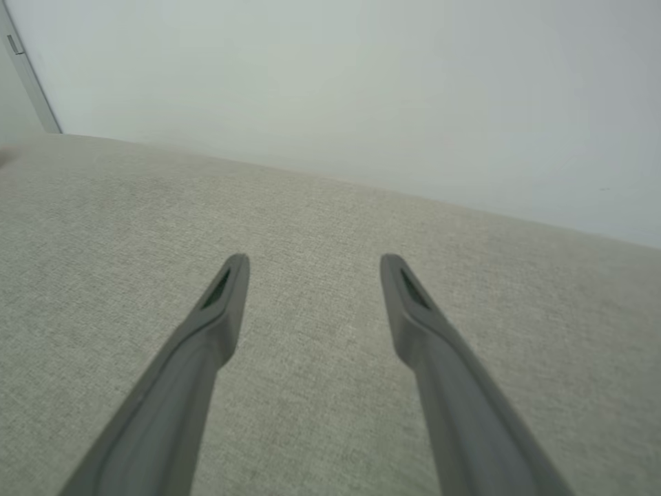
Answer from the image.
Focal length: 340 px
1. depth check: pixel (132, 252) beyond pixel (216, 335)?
Yep.
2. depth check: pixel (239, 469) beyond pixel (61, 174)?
Nope.
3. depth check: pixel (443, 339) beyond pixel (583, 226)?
Nope.
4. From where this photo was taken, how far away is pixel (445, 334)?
0.077m.
